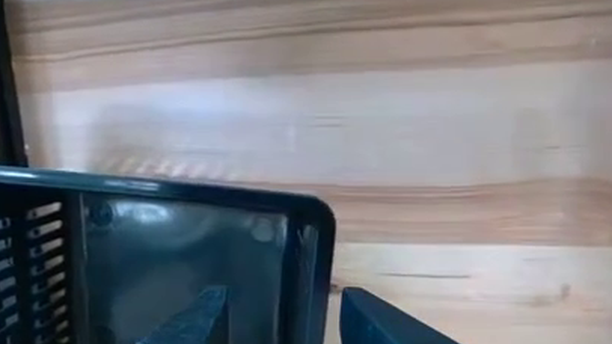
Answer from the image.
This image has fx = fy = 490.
<question>How far do the arm's fingertips sit from the black perforated basket at (125, 313)?
Options: 4.0 inches | 7.3 inches</question>
<answer>4.0 inches</answer>
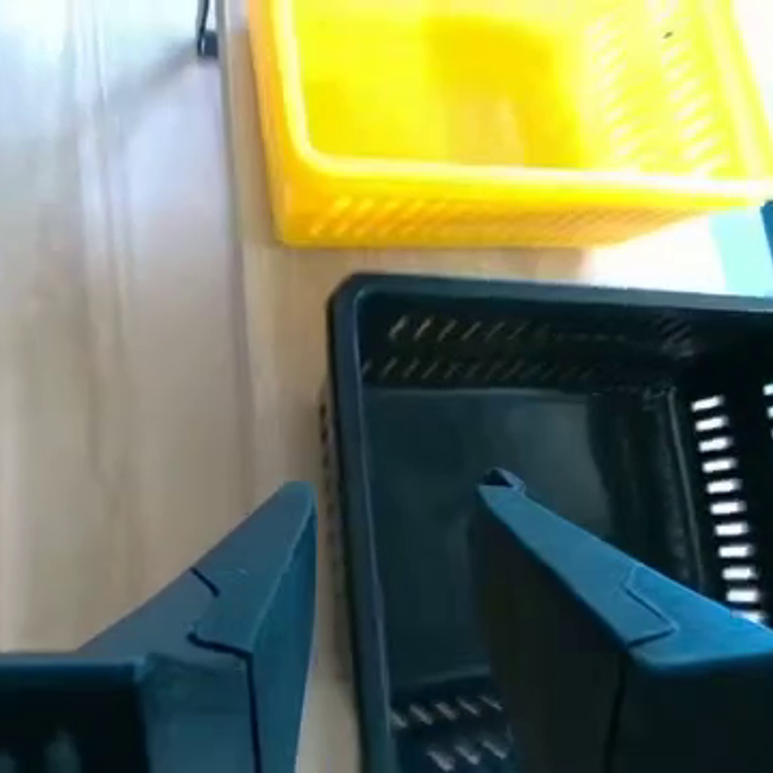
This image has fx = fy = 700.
<question>How far do the arm's fingertips sit from the black basket at (610, 462)?
Options: 3.8 inches | 5.7 inches | 12.5 inches | 8.4 inches</question>
<answer>8.4 inches</answer>
